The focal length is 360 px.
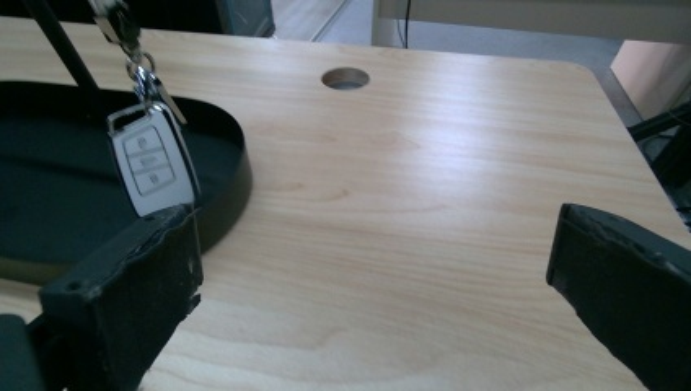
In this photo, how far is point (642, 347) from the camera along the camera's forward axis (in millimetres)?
65

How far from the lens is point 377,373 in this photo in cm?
16.2

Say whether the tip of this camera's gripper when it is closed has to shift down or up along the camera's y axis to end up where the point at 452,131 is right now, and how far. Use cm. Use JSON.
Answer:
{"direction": "up", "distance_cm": 6.0}

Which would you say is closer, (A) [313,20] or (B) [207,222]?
(B) [207,222]

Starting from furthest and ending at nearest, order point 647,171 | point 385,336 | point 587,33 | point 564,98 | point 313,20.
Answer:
point 313,20 → point 587,33 → point 564,98 → point 647,171 → point 385,336

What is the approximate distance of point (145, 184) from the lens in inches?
7.24

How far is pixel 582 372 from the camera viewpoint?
0.530 feet

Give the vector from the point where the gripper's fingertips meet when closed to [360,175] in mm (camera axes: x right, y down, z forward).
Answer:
(3, -21, 147)

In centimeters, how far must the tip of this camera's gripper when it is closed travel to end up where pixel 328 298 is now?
9.3

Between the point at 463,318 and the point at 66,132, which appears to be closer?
the point at 463,318

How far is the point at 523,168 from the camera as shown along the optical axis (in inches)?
10.33

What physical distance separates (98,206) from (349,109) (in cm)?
20.8

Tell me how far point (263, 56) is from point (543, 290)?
14.28 inches

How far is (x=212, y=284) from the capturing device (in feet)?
0.641

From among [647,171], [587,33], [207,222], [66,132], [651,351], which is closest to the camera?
[651,351]

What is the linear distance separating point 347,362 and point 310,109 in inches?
8.78

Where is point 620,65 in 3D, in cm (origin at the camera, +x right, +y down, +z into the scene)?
(135.9, -63.8, 173.5)

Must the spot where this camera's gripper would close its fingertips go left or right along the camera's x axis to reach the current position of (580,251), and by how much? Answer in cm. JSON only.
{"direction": "right", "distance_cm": 4.3}

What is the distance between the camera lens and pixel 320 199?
24.1cm

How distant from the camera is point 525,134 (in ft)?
0.961

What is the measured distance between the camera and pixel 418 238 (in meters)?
0.217

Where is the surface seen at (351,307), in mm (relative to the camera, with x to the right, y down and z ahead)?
(3, 59, 185)

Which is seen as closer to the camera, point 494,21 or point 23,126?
point 23,126

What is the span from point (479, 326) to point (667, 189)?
1433 millimetres

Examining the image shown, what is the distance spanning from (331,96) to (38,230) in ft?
0.803

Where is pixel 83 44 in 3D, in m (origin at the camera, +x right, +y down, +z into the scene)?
(-0.324, -0.187, 0.436)

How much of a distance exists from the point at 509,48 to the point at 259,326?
7.419 ft
